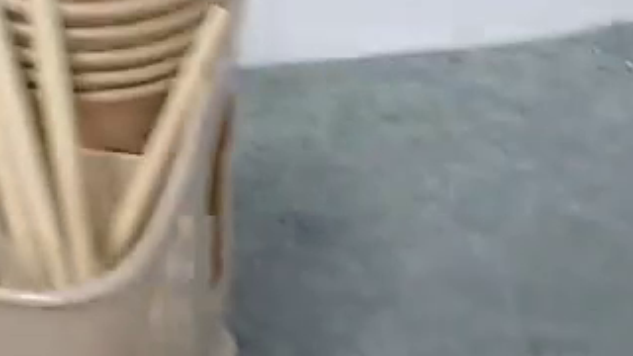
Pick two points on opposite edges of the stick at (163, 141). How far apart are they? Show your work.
Real span ≈ 6.9 cm
Edge pixels: (111, 256), (223, 10)
Span in pixels = √((223 - 111)² + (256 - 10)²) = 270 px
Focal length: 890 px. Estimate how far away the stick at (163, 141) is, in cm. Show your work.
Distance = focal length × real span / span in pixels = 890 × 6.9 / 270 = 22.7 cm
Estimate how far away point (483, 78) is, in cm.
55.8
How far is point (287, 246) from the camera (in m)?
0.417
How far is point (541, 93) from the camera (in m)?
0.554
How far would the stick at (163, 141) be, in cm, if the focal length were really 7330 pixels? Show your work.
Distance = focal length × real span / span in pixels = 7330 × 6.9 / 270 = 187.3 cm
